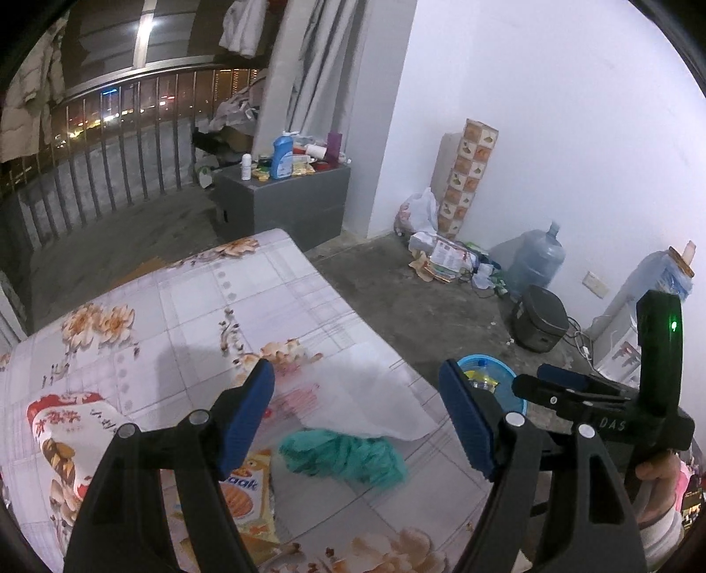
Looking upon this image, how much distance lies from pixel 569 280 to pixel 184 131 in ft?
9.194

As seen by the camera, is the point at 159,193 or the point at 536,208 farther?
the point at 159,193

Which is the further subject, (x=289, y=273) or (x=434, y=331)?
(x=434, y=331)

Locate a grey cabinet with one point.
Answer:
(287, 203)

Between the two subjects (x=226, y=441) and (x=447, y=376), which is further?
(x=447, y=376)

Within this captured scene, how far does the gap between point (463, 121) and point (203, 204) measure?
1722 mm

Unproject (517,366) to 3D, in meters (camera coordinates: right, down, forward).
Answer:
(0.683, 0.285, 0.957)

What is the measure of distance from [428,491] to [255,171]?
1091 mm

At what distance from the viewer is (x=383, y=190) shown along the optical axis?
1308mm

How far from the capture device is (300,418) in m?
0.259

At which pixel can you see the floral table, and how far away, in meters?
(185, 309), 0.330 meters

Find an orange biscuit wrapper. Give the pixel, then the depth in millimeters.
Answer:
[247, 494], 172 millimeters

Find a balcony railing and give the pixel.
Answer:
[110, 146]

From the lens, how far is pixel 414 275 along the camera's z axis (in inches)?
50.47

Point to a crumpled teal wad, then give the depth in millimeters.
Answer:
(344, 459), 201 millimeters

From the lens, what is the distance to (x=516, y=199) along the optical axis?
1243mm

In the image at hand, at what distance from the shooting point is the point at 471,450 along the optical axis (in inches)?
2.86

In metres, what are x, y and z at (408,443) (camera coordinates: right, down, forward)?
(0.058, 0.155, 0.255)

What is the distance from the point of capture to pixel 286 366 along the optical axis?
30.4 cm

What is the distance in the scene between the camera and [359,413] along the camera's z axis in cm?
27.5

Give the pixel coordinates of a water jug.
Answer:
(534, 260)

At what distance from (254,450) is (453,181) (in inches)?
59.79

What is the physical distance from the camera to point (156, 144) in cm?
138.4
